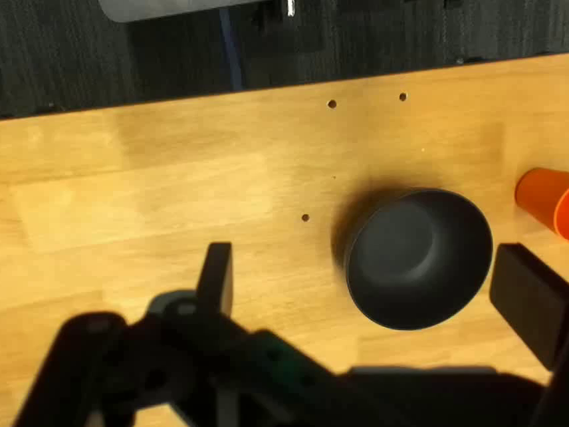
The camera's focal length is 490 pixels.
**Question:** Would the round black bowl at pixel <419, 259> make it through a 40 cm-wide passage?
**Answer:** Yes

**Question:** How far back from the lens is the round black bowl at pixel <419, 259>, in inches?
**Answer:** About 23.8 in

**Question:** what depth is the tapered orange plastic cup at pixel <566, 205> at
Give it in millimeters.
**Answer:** About 597 mm

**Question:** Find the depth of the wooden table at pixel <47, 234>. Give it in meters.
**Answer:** About 0.527 m

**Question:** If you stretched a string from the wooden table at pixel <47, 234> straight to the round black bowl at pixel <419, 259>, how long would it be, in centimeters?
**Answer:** About 43.3 cm

